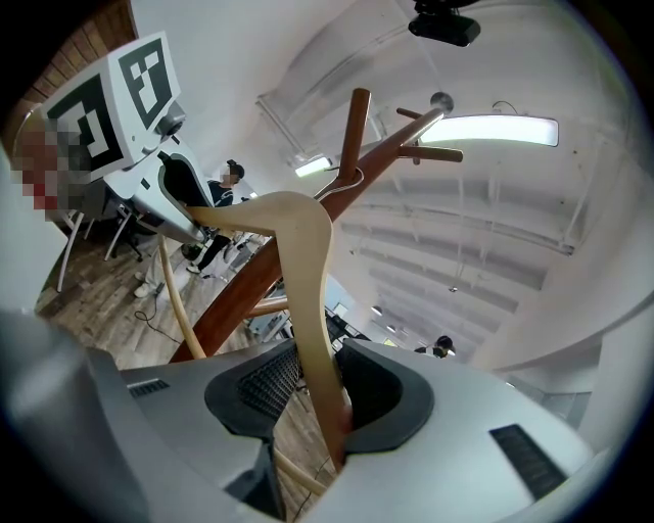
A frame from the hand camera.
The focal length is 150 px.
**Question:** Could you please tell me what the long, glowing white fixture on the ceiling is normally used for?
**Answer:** It is used to light up the room.

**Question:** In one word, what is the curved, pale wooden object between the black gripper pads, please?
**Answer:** Hanger

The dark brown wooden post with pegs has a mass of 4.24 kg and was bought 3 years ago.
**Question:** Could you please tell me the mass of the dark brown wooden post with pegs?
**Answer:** 4.24 kg

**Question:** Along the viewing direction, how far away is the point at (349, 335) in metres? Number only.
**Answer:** 2.47

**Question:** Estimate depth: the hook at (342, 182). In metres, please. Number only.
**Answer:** 0.14

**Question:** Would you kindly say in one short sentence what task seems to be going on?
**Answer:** A clothes hanger seems to be being placed on or taken off a wooden coat rack.

